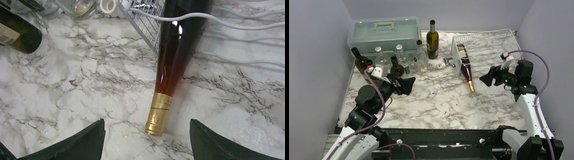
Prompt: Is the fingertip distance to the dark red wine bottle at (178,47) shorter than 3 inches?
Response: No.

